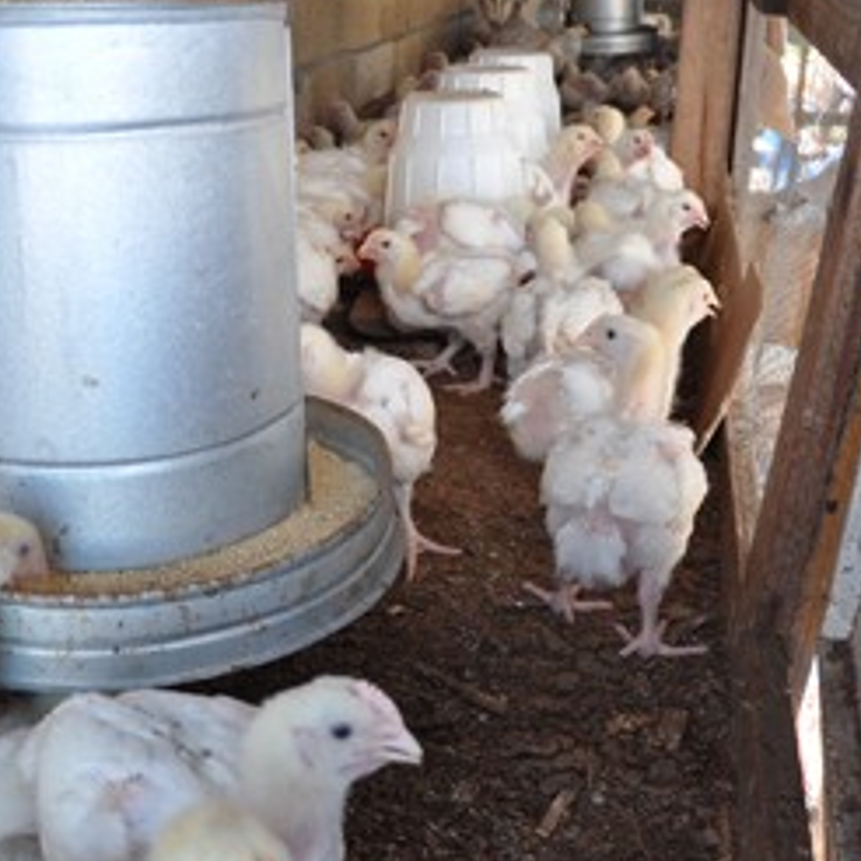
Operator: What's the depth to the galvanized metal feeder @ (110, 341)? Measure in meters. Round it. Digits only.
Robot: 1.5
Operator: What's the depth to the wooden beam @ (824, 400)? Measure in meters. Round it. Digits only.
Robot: 1.6
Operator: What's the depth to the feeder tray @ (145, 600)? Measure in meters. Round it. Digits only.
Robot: 1.5
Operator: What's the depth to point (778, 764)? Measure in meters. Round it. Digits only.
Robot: 1.6
